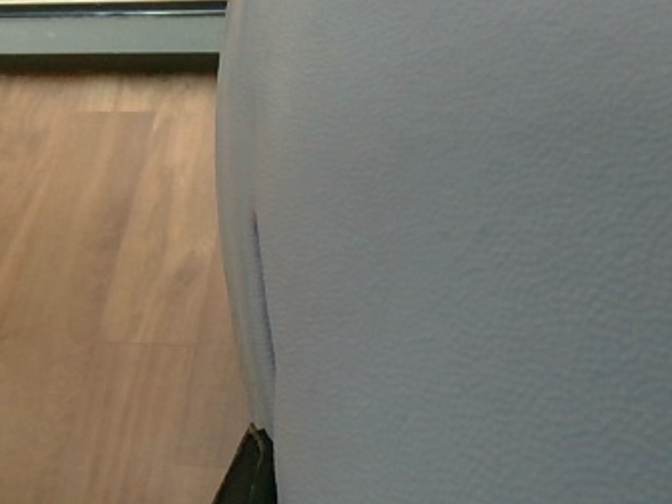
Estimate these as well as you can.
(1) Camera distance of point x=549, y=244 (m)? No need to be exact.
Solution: 0.07 m
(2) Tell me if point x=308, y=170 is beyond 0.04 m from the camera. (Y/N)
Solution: Y
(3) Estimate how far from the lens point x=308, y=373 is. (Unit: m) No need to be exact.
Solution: 0.08 m
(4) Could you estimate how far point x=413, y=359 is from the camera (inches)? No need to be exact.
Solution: 3 in
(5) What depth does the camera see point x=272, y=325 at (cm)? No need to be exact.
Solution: 8 cm
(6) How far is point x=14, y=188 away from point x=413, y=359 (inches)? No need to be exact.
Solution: 36 in
